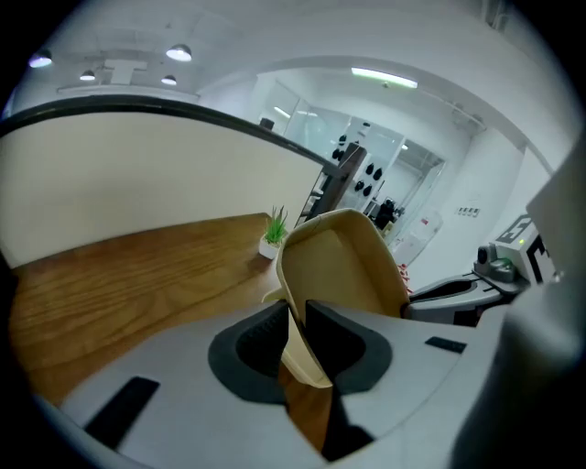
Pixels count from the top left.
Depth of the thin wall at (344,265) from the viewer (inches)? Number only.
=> 6.1
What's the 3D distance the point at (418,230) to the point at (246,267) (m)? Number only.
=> 2.218
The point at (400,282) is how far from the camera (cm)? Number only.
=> 13.4
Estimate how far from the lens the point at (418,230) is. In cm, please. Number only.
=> 154.5
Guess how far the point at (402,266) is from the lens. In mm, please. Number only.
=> 1376
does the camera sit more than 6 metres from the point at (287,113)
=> no
